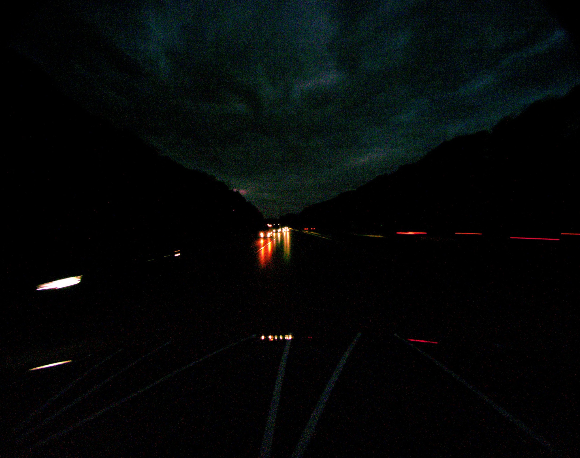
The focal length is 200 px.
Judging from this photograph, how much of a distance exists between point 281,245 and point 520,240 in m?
18.1

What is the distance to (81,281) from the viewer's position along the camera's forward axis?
12.7 ft

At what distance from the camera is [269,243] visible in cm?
2341

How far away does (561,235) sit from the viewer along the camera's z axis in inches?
508

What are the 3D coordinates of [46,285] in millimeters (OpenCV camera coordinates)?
(-4444, 980, 3698)

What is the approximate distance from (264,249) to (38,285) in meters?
13.1

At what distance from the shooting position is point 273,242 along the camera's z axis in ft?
80.0

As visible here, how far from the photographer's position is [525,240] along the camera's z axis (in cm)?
1429

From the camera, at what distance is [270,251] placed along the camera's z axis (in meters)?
15.4

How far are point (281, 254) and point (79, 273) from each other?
9.62m

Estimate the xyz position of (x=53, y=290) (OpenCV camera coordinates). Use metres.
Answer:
(-4.25, 1.05, 3.64)

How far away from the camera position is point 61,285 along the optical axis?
3.71 m

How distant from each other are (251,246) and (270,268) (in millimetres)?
11517

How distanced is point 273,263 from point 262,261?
37.2 inches

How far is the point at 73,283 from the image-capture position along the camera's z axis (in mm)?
3781

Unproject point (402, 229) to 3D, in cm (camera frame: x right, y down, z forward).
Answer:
(2356, -38, 4307)

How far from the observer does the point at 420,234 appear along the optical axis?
1987 cm
